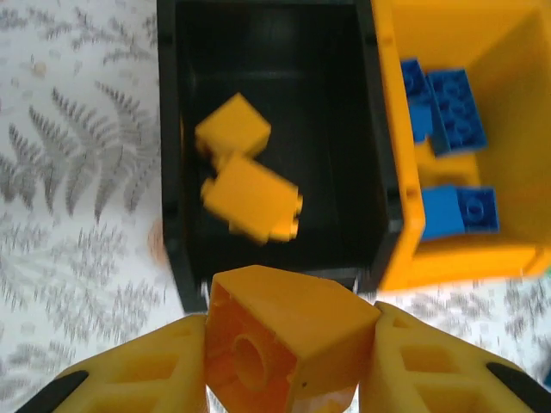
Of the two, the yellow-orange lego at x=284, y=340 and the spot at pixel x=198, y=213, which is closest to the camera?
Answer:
yellow-orange lego at x=284, y=340
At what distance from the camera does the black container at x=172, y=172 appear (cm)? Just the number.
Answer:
16.2
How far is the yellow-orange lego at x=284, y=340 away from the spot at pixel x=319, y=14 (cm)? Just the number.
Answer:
19.4
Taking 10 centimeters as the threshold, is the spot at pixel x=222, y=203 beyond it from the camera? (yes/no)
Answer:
Yes
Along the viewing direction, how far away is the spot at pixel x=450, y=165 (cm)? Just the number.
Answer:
26.5
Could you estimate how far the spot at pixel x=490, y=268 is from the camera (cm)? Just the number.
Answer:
21.9
